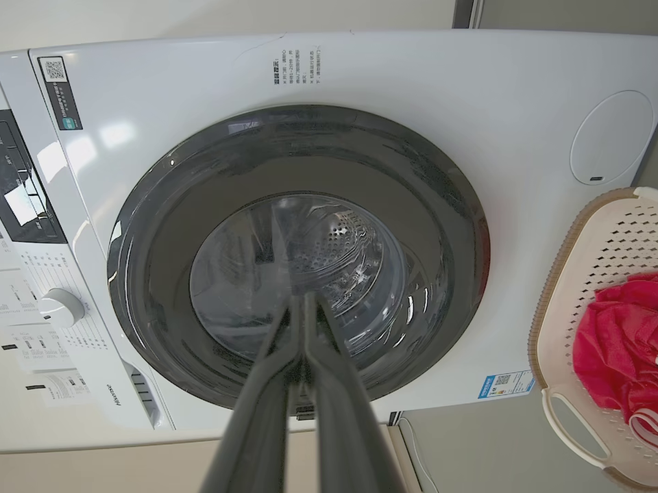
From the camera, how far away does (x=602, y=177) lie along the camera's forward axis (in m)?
0.453

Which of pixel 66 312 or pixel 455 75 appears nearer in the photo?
pixel 455 75

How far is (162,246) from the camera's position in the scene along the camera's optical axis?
14.76 inches

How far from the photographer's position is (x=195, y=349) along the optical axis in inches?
18.83

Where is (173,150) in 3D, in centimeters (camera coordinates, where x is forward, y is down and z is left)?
(31.5, -9.4, 15.2)

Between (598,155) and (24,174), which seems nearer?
(24,174)

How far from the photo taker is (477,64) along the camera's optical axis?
0.355m

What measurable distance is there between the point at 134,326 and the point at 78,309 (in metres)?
0.104

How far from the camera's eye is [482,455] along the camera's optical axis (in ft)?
3.066

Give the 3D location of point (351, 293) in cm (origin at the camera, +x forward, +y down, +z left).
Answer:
(53.6, 7.4, -3.5)

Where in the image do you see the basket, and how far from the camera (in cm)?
(622, 247), 43.3 cm

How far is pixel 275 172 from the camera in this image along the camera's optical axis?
1.153 feet

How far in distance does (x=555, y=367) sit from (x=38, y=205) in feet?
2.355

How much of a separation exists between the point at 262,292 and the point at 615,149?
19.86 inches

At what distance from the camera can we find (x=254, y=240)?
0.463 m

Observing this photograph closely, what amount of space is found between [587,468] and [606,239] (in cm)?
44.2

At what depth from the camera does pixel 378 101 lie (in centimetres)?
36.1
